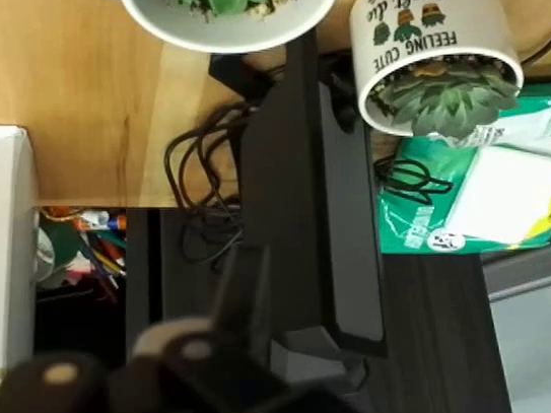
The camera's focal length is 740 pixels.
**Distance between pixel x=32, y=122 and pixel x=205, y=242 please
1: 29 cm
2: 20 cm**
2

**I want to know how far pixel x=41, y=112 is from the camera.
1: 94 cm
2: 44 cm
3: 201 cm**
2

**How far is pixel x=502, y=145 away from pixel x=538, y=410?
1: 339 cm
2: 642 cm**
1

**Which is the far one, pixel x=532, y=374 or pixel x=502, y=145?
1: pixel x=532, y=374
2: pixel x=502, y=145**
1

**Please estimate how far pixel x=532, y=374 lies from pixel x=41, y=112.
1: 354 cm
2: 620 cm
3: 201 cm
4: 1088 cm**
1

